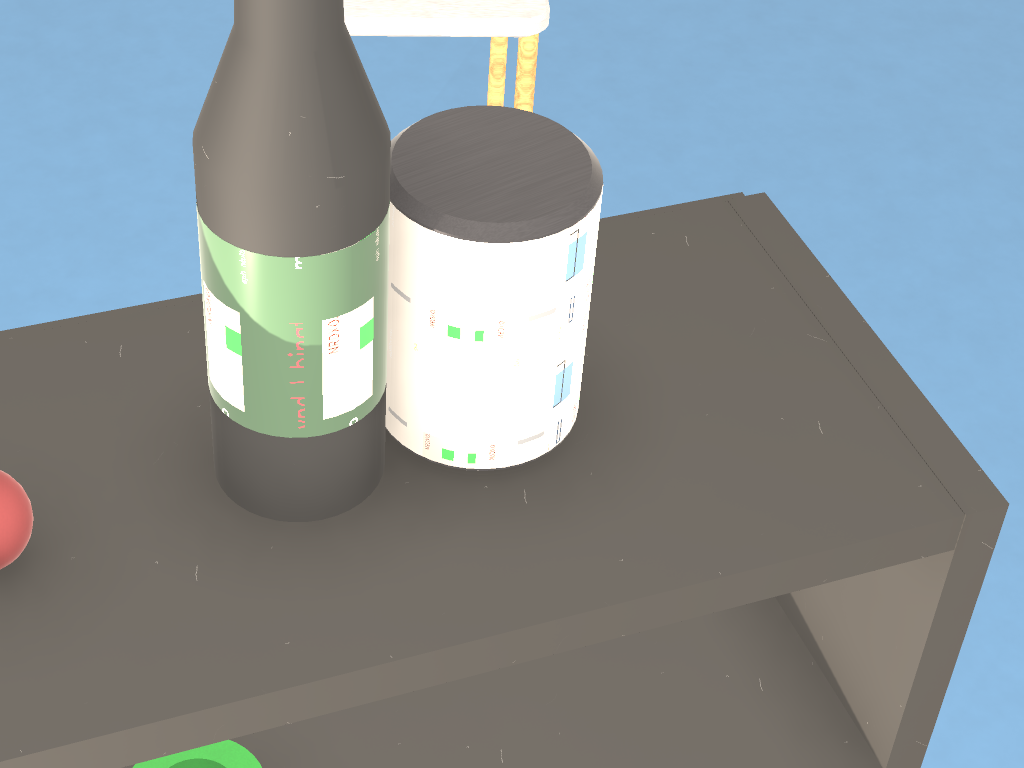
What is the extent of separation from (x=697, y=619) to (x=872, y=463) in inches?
6.44

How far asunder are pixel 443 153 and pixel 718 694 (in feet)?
0.945

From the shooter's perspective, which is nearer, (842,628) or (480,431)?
(480,431)

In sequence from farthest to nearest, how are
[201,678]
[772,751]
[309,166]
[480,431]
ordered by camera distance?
[772,751], [480,431], [201,678], [309,166]

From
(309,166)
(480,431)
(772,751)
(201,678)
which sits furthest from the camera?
(772,751)

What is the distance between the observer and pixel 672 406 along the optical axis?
697 mm

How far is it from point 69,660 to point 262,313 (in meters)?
0.126

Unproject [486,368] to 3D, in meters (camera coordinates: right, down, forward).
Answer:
(-0.009, -0.005, 0.627)

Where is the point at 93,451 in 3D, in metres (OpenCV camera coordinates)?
(-0.147, 0.024, 0.661)

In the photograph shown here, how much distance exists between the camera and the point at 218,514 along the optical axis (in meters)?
0.642

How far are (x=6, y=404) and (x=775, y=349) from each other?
11.35 inches

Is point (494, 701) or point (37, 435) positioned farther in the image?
point (494, 701)

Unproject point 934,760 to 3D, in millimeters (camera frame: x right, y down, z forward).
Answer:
(512, 456, 2275)

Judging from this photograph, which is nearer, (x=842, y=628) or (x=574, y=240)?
(x=574, y=240)

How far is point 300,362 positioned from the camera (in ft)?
1.946

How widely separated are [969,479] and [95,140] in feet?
8.633

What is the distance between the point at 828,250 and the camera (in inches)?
118.85

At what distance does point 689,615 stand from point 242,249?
200 millimetres

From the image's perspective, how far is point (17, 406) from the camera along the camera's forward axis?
2.218ft

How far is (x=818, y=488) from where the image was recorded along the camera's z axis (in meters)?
0.669

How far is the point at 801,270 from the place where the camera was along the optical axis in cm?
76.1

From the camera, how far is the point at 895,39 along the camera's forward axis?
3514 millimetres

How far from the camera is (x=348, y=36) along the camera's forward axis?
54.9cm
